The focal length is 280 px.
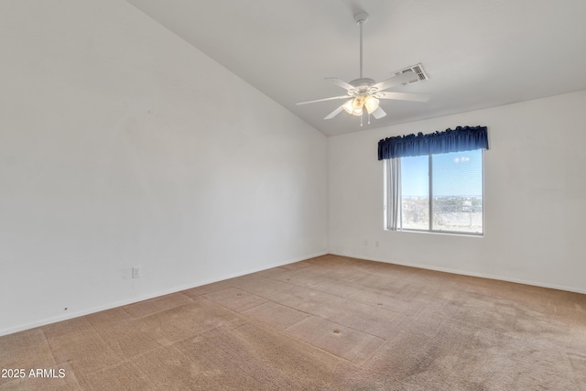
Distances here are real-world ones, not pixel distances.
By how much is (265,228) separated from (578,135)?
15.9ft

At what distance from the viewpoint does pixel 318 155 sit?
6.33m

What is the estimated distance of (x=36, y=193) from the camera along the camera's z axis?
2895 millimetres

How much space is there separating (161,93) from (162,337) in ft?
10.0

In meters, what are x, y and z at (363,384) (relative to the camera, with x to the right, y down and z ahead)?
(0.49, 1.33, 1.95)

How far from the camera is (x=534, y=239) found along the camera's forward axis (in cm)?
409

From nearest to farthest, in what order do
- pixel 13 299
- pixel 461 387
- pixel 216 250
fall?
1. pixel 461 387
2. pixel 13 299
3. pixel 216 250

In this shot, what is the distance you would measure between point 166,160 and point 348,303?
3100 mm

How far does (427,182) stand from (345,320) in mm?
3402

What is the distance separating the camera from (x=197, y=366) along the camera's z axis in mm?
2164

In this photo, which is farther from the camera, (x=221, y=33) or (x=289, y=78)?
(x=289, y=78)

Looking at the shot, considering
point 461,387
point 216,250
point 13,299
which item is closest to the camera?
point 461,387

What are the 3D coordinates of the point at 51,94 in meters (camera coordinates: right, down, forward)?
(-2.62, -1.09, 3.00)

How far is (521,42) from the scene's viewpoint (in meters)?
3.05

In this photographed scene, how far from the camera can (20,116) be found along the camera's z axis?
111 inches

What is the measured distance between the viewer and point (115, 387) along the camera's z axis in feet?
6.31

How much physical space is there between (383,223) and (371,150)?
1.55 metres

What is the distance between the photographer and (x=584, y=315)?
3.04 meters

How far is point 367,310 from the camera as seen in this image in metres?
3.23

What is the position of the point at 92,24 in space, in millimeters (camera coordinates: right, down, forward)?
(-2359, -2019, 3260)

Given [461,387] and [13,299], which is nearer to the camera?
[461,387]

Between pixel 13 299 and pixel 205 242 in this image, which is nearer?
pixel 13 299

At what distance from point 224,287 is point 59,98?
3.07m
